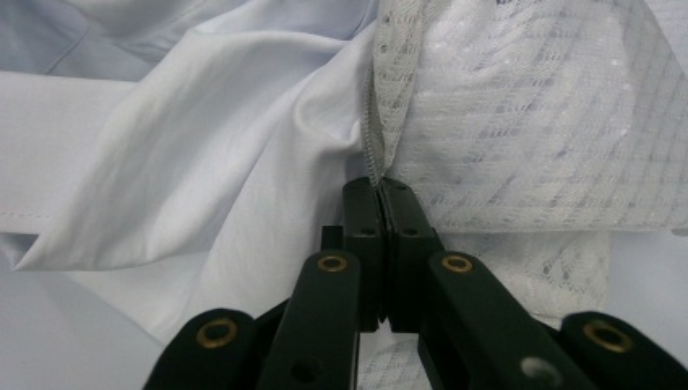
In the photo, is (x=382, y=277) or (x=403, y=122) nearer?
(x=382, y=277)

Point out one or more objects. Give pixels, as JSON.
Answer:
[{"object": "white mesh bag", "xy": [526, 138]}]

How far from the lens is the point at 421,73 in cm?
12.8

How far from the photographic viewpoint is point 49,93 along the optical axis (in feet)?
0.528

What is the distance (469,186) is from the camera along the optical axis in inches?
5.09

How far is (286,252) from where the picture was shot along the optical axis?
12.4cm

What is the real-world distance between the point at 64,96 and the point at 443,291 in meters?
0.186

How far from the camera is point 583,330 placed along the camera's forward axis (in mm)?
57

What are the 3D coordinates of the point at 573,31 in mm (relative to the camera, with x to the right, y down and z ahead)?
(91, -64, 137)

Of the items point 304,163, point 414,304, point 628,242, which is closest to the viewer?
point 414,304

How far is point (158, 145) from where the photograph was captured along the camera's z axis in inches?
5.47

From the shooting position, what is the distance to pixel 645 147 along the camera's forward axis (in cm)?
13.2

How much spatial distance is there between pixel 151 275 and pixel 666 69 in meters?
0.232

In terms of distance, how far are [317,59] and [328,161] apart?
5.2 cm

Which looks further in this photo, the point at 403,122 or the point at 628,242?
the point at 628,242

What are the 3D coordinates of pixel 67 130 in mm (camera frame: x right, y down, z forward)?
(-125, -30, 159)

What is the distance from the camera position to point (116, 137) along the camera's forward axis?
0.128 m

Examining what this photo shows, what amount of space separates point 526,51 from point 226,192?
5.05 inches
